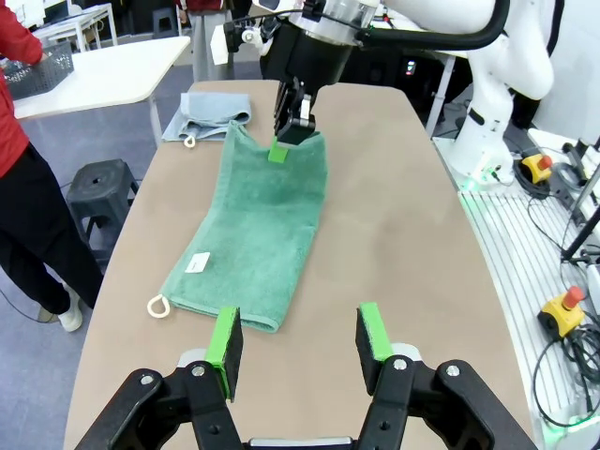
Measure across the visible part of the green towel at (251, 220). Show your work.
Real size ≈ 17.8 cm
Edge pixels: (211, 205), (312, 244)
Apparent size = √((312 - 211)² + (244 - 205)²) = 108 px
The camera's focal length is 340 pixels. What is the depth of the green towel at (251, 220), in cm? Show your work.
Distance from the camera = focal length × real size / apparent size = 340 × 17.8 / 108 = 56.0 cm
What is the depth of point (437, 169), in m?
0.658
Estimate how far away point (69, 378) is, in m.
1.113
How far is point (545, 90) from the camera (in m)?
0.577
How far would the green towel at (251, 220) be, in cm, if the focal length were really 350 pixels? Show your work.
Distance from the camera = focal length × real size / apparent size = 350 × 17.8 / 108 = 57.7 cm
